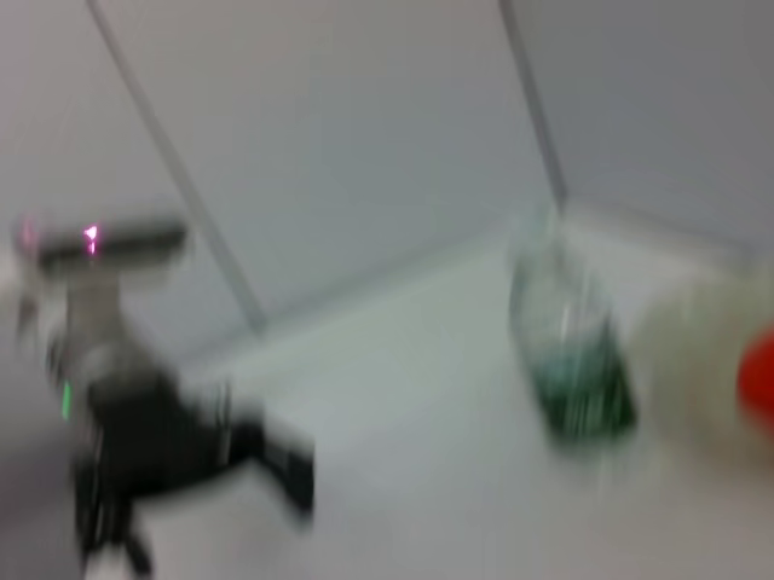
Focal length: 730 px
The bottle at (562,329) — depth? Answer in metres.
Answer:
It's roughly 0.418 metres from the lens.
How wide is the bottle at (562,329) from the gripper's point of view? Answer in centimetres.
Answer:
About 5.6 centimetres.
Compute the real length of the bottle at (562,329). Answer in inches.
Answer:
It's 5.0 inches long.
